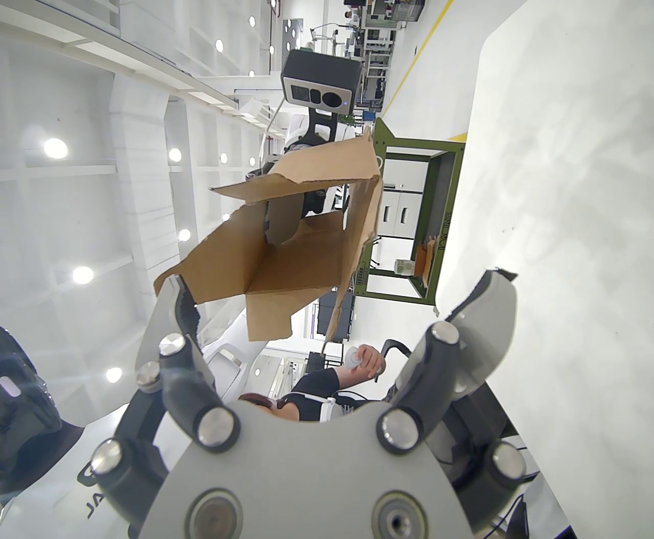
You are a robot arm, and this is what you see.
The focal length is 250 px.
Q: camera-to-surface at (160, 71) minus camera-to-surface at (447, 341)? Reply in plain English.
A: Roughly 3.14 m farther from the camera.
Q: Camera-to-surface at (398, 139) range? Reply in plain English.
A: About 0.89 m.
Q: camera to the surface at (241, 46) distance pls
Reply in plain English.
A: Roughly 4.78 m.
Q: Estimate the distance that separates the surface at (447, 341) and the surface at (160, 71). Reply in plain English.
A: That's roughly 4.66 m.
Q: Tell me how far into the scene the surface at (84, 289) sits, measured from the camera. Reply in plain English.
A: 3.16 m or so.
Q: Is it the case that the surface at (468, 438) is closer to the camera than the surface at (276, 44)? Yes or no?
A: yes
